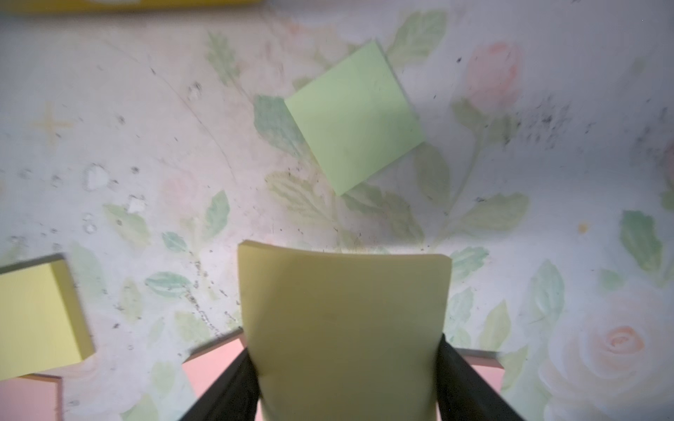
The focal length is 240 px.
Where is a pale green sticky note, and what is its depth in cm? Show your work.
Position in the image: (354, 116)
Edge pixels: (308, 145), (402, 91)
Span in the image = sqrt((402 - 308)**2 + (145 - 91)**2) = 108 px
True span ~ 7.8 cm
Depth = focal length * true span / span in the image = 240 * 7.8 / 108 = 17.3 cm
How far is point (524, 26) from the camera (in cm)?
17.0
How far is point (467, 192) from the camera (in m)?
0.181
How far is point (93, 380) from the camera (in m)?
0.199
